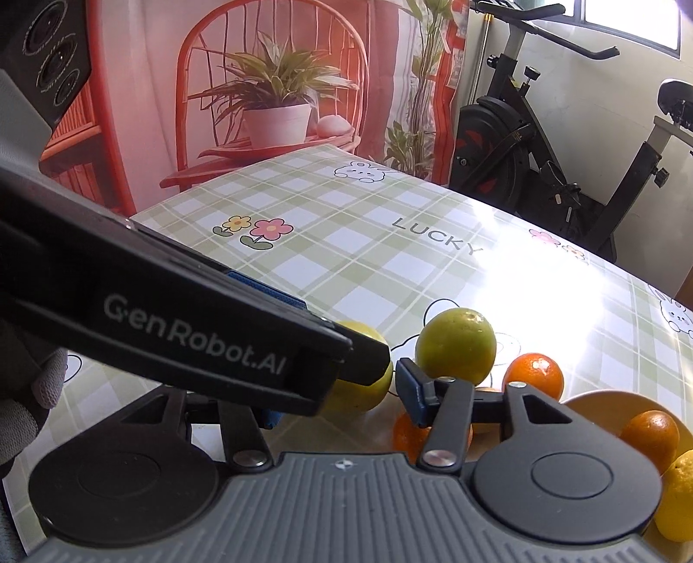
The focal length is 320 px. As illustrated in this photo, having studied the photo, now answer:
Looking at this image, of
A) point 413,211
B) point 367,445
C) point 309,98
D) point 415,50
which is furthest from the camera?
point 415,50

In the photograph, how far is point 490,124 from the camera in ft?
3.058

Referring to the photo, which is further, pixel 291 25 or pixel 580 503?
pixel 291 25

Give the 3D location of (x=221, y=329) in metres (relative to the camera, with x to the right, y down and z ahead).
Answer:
(-0.020, 0.007, 0.050)

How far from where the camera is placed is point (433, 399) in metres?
0.095

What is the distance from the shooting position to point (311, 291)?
0.779 ft

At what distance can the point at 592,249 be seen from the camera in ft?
2.389

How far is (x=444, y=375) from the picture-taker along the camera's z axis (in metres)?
0.155

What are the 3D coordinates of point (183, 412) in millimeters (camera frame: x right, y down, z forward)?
(-41, 33, 72)

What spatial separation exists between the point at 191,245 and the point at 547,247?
0.364 m

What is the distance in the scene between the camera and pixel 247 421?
0.231ft

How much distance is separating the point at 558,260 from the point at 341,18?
0.608 m

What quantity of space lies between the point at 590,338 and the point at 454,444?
218 millimetres

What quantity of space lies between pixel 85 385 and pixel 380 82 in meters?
0.774

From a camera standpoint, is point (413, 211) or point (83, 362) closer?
point (83, 362)

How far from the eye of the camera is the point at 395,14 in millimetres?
551

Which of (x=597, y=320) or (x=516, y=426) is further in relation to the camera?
(x=597, y=320)

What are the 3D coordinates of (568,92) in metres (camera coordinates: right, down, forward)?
(0.841, -0.724, 0.824)

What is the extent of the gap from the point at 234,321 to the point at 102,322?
0.071 feet

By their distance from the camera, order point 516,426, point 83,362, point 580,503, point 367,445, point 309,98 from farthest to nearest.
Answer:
point 309,98 → point 83,362 → point 367,445 → point 516,426 → point 580,503

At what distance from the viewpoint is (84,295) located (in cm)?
3.5

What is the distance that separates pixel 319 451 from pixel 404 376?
6.3cm

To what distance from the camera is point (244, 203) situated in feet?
1.134
